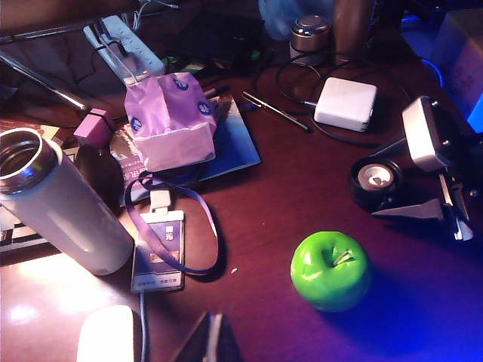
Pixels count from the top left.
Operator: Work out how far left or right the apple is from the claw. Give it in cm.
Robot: 8.7 cm to the right
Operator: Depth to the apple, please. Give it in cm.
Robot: Approximately 33.5 cm
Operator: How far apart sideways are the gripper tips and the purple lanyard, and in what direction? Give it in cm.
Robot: 11.5 cm to the left
